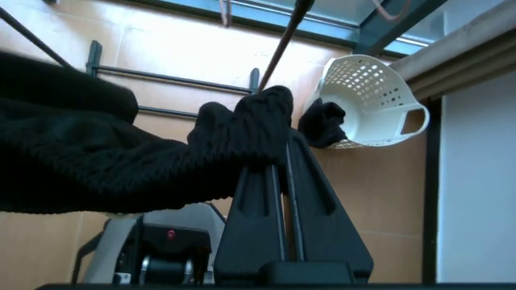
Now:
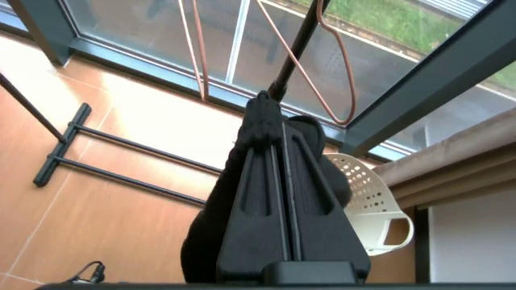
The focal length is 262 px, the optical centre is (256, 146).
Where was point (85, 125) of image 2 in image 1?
[101, 63]
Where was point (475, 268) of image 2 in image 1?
[482, 144]
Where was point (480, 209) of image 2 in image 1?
[494, 91]
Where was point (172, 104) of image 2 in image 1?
[178, 27]
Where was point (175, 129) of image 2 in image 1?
[188, 53]
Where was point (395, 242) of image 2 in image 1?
[411, 130]
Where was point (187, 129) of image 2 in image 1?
[200, 52]
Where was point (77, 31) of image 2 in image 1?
out of view
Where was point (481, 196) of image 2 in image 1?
[497, 78]
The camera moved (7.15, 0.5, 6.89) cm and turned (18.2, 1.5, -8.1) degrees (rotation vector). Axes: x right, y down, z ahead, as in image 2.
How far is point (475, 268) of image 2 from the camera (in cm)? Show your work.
Match in image 1: (482, 144)
Lens distortion: small
Without the rotation = (482, 144) rotated by (-18.2, -1.5, 8.1) degrees = (477, 263)
Parallax in y = 263 − 268 = -5 px, too small to triangulate
Estimated depth ≈ 103.9 cm
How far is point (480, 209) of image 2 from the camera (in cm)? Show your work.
Match in image 1: (494, 91)
Lens distortion: small
Without the rotation = (494, 91) rotated by (-18.2, -1.5, 8.1) degrees = (482, 208)
Parallax in x = 482 − 480 = 2 px, too small to triangulate
Estimated depth ≈ 108.7 cm
